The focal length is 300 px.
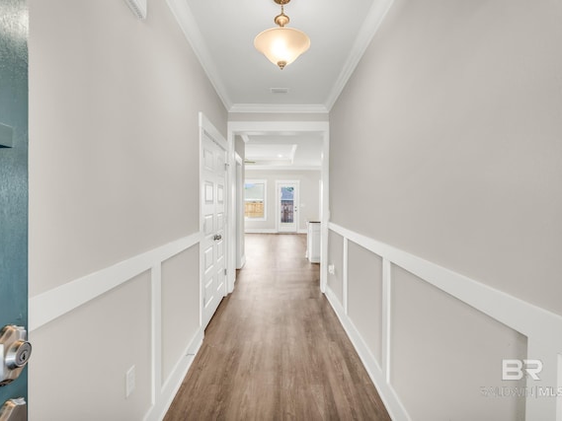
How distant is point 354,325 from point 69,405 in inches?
84.0

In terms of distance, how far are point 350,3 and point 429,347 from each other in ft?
6.77

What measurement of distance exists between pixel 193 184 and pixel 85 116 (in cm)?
132

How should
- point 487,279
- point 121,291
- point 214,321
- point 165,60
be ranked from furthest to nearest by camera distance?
point 214,321, point 165,60, point 121,291, point 487,279

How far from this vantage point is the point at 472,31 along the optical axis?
107 cm

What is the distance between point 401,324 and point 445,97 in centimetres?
118

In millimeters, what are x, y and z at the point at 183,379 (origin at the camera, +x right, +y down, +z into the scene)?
(-674, 1163, 2067)

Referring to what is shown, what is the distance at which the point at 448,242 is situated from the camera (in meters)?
1.21

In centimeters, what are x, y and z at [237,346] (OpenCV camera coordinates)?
(-37, 116, 256)

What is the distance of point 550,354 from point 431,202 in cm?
70

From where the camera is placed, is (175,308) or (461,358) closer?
(461,358)

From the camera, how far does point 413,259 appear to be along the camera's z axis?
1.49m

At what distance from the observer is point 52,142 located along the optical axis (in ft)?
2.96

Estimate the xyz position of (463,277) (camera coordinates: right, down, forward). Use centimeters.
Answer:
(67, 25, 111)

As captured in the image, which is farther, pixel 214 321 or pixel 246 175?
pixel 246 175

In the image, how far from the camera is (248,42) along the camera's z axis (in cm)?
243

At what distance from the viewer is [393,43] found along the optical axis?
1812mm

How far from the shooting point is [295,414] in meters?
1.75

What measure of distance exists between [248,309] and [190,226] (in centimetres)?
155

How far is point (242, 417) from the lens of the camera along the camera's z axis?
1.72 m

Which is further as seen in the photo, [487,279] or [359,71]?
[359,71]

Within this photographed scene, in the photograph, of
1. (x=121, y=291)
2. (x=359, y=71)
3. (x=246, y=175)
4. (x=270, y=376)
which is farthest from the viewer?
(x=246, y=175)

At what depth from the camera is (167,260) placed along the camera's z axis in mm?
1842
